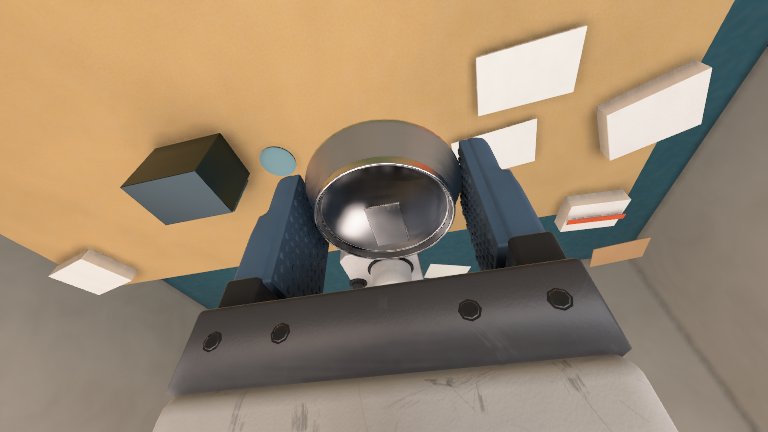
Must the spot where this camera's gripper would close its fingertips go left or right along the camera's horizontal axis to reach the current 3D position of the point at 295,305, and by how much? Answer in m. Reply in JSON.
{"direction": "left", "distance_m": 0.023}

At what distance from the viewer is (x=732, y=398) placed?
1778mm

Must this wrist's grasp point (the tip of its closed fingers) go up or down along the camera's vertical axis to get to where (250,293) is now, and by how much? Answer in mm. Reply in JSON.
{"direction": "down", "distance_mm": 34}

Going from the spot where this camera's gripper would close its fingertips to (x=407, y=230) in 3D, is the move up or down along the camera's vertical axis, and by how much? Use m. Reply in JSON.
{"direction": "down", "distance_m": 0.018}

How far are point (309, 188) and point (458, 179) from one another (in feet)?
0.19

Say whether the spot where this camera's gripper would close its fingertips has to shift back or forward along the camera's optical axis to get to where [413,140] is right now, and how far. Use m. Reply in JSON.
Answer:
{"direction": "back", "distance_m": 0.033}

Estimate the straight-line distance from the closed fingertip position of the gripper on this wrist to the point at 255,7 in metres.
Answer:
0.63

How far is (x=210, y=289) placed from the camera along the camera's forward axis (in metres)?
2.79

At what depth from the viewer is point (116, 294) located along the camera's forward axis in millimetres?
2237

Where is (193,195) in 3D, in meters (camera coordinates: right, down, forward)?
(-0.460, -0.049, 0.691)

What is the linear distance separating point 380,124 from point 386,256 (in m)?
0.06

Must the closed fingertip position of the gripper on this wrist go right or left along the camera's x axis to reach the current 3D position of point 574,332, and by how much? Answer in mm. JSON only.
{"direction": "right", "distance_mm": 34}

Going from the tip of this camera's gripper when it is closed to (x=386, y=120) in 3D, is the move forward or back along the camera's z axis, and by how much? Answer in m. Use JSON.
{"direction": "back", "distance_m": 0.032}

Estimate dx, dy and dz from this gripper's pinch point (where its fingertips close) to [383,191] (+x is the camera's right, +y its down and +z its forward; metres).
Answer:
(-0.001, 0.003, -0.026)

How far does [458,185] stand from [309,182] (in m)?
0.06

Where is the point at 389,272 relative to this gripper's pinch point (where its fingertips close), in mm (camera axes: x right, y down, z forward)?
(22, 251, 1085)

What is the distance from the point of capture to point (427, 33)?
59.4 centimetres

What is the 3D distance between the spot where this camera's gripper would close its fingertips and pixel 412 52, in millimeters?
600

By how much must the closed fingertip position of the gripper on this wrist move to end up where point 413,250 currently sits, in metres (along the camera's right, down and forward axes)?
(0.012, 0.027, -0.002)

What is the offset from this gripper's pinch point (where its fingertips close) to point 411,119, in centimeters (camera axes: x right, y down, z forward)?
(7.0, -23.6, 60.4)
